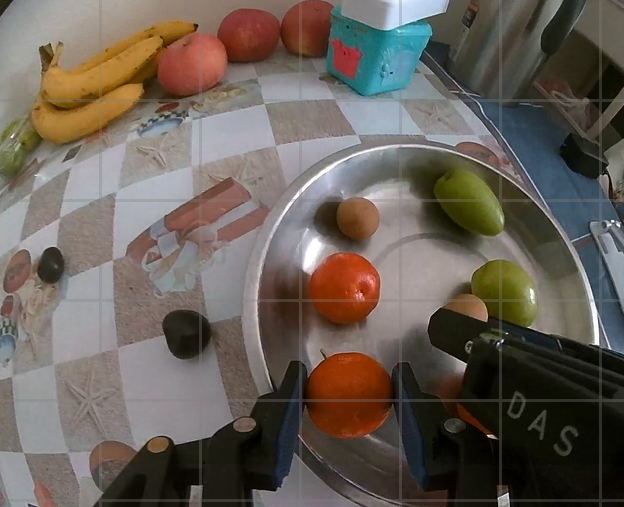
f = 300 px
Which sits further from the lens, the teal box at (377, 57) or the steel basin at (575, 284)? the teal box
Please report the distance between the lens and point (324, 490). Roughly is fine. approximately 12 centimeters
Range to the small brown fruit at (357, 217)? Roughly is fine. approximately 17 centimeters
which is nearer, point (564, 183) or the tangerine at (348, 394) the tangerine at (348, 394)
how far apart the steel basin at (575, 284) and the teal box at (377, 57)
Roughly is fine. approximately 25 centimeters
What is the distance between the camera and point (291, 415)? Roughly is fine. approximately 8 centimeters
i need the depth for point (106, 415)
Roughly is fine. approximately 13 centimeters
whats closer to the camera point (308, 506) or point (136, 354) point (308, 506)
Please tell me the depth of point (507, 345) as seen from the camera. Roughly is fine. approximately 5 centimeters
